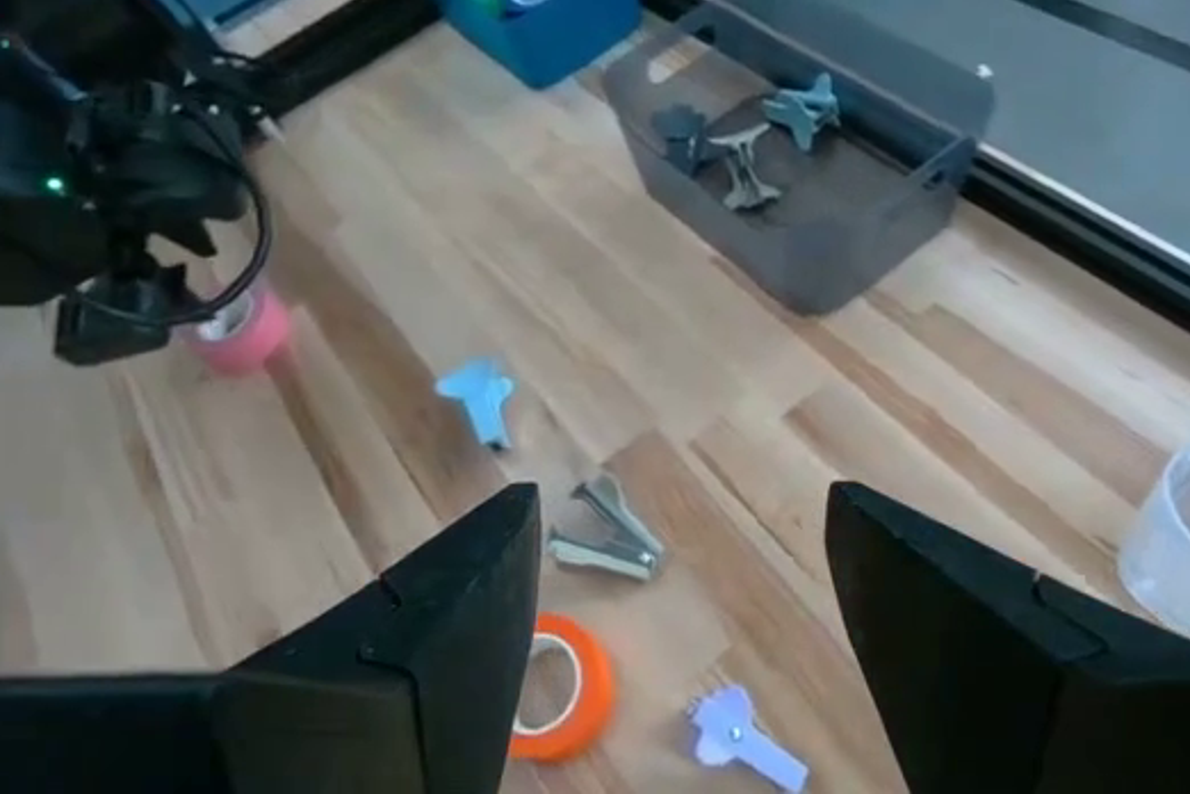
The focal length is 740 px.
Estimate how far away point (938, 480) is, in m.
0.364
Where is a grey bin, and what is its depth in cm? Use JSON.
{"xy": [817, 245], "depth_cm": 37.1}
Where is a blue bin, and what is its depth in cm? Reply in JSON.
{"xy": [548, 39], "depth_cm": 56.2}
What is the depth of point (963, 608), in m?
0.071
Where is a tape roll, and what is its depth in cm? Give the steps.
Location: (238, 338)
Endpoints: (205, 360), (284, 309)
Span in pixels = sqrt((284 - 205)^2 + (360 - 309)^2) = 94 px
Real span ≈ 6.0 cm
Distance from the camera = focal length * real span / span in pixels = 740 * 6.0 / 94 = 47.2 cm
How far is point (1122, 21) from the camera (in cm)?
168.3
